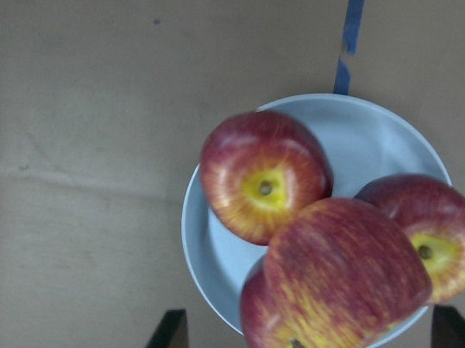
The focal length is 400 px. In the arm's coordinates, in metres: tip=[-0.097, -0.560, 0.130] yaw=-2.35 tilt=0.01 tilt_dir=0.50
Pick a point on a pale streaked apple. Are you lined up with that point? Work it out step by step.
Pale streaked apple: pixel (344, 269)
Where the gripper would land: (306, 306)
Offset right in the image ≈ 0.016 m
Offset up in the image ≈ 0.018 m
Image right, in the arm's axes = (cos(yaw), sin(yaw)) = (cos(-2.35), sin(-2.35)) = (-0.703, -0.711)
Image up, in the arm's axes = (-sin(yaw), cos(yaw)) = (0.711, -0.703)
Move = offset right × image right + offset up × image up = 0.016 × (-0.703, -0.711) + 0.018 × (0.711, -0.703) = (0.002, -0.024) m
Target = tip + move = (-0.097, -0.560) + (0.002, -0.024) = (-0.095, -0.584) m
Length of the move = √(0.002² + (-0.024)²) = 0.024 m
Lined up (within 0.02 m)? 0.024 ≥ 0.02, so no
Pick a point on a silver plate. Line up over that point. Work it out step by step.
Silver plate: pixel (380, 131)
Where the gripper would land: (306, 306)
Offset right in the image ≈ 0.054 m
Offset up in the image ≈ 0.075 m
Image right, in the arm's axes = (cos(yaw), sin(yaw)) = (cos(-2.35), sin(-2.35)) = (-0.703, -0.711)
Image up, in the arm's axes = (-sin(yaw), cos(yaw)) = (0.711, -0.703)
Move = offset right × image right + offset up × image up = 0.054 × (-0.703, -0.711) + 0.075 × (0.711, -0.703) = (0.015, -0.091) m
Target = tip + move = (-0.097, -0.560) + (0.015, -0.091) = (-0.082, -0.651) m
Length of the move = √(0.015² + (-0.091)²) = 0.092 m
Already lined up (within 0.02 m)? 0.092 ≥ 0.02, so no
